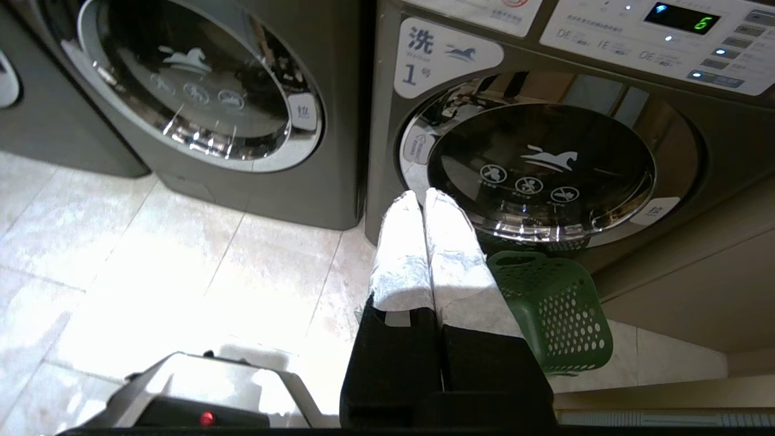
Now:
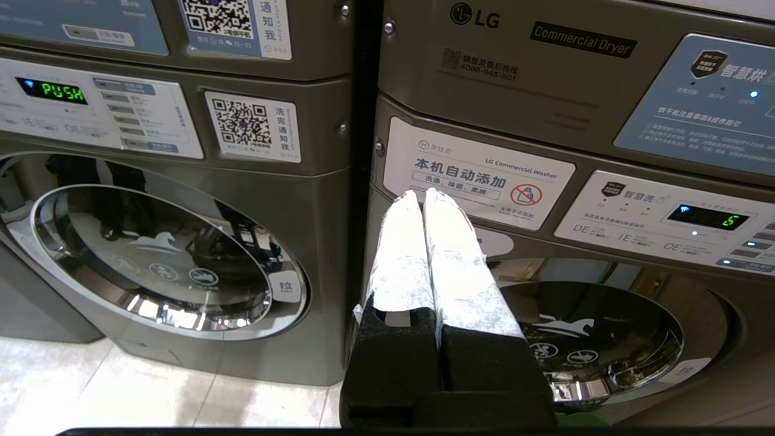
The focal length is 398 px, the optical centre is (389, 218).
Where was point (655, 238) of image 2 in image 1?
[632, 45]
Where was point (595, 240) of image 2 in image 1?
[576, 48]
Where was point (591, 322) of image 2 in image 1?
[574, 155]
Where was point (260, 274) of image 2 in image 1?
[280, 96]
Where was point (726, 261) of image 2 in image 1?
[696, 74]
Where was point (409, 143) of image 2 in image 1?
out of view
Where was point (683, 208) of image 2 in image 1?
[659, 7]
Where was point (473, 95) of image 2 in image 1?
out of view
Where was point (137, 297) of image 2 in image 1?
[174, 122]
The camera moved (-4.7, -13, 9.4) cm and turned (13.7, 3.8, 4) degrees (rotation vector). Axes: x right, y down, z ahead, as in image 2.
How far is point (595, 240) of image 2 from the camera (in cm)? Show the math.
In image 1: (576, 48)
Lens distortion: small
With the camera's turn undone = (576, 48) rotated by (-13.7, -3.8, -4) degrees = (525, 144)
Disparity in y = 144 - 240 = -96 px
Pixels from centre = 144 - 218 = -74 px
Depth = (focal length * move down - pixels from centre * move ahead) / disparity = (398 * (-13) - (-74) * 9.4) / (-96) = (-5174 - (-695.6)) / (-96) = -4478.4 / (-96) = 46.6 cm
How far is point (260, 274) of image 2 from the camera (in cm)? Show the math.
In image 1: (280, 96)
Lens distortion: small
With the camera's turn undone = (280, 96) rotated by (-13.7, -3.8, -4) degrees = (251, 202)
Disparity in y = 202 - 274 = -72 px
Pixels from centre = 202 - 218 = -16 px
Depth = (focal length * move down - pixels from centre * move ahead) / disparity = (398 * (-13) - (-16) * 9.4) / (-72) = (-5174 - (-150.4)) / (-72) = -5023.6 / (-72) = 69.8 cm
